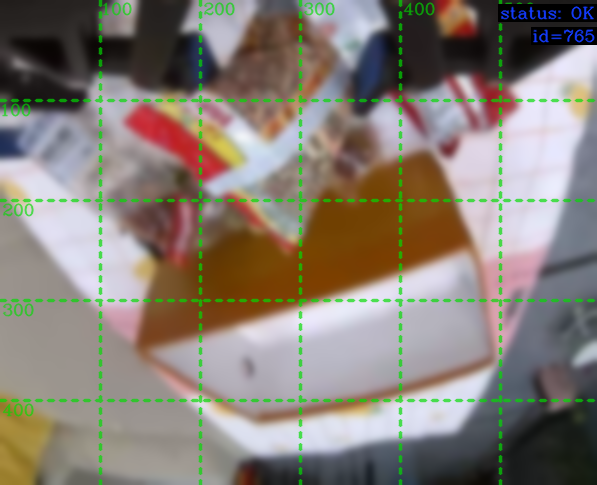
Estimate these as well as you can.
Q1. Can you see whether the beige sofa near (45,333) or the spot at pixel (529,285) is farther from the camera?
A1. Of the beige sofa near (45,333) and the spot at pixel (529,285), the more distant from the viewpoint is the beige sofa near (45,333).

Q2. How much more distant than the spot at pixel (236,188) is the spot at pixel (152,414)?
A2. The additional distance from the camera to the spot at pixel (152,414), beyond the spot at pixel (236,188), is 64.0 centimeters.

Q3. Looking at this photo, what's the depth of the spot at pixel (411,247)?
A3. The picture puts the spot at pixel (411,247) at a depth of 25.3 centimeters.

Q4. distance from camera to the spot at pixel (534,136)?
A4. The spot at pixel (534,136) appears at a camera distance of 29.9 centimeters.

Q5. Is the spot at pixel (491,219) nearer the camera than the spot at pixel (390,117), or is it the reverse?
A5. For the spot at pixel (491,219) versus the spot at pixel (390,117), closer to the camera is the spot at pixel (390,117).

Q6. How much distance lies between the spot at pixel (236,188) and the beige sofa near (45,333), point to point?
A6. In the real scene, the spot at pixel (236,188) and the beige sofa near (45,333) are separated by 59.0 centimeters, point to point.

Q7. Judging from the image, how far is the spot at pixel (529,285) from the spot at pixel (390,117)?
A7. The distance of the spot at pixel (529,285) from the spot at pixel (390,117) is about 33.5 centimeters.

